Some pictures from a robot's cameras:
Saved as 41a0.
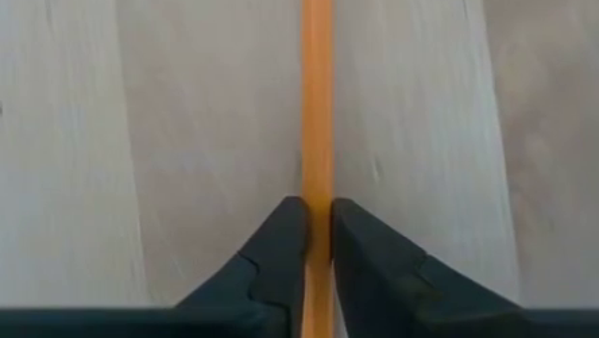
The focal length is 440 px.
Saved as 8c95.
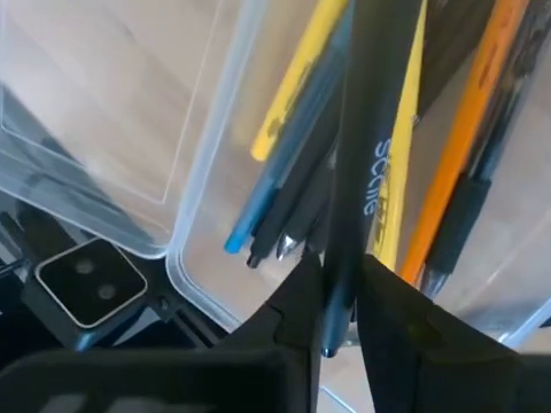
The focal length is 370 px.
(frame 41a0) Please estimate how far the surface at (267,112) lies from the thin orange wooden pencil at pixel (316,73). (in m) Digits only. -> 0.015
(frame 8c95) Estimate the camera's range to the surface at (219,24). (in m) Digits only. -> 0.161
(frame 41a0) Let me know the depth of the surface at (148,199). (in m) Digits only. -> 0.102
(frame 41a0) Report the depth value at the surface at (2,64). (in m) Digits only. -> 0.102
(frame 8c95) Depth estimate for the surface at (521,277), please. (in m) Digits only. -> 0.138
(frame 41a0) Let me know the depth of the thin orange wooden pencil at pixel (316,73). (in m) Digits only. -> 0.102
